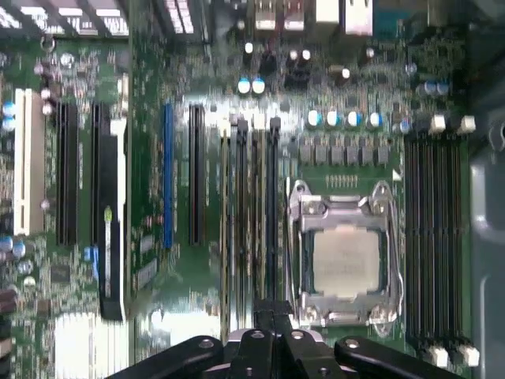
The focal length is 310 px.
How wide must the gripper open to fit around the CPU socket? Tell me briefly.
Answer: I'd put it at 7.3 centimeters.
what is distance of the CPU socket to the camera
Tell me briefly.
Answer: The CPU socket sits about 20.1 centimeters away.
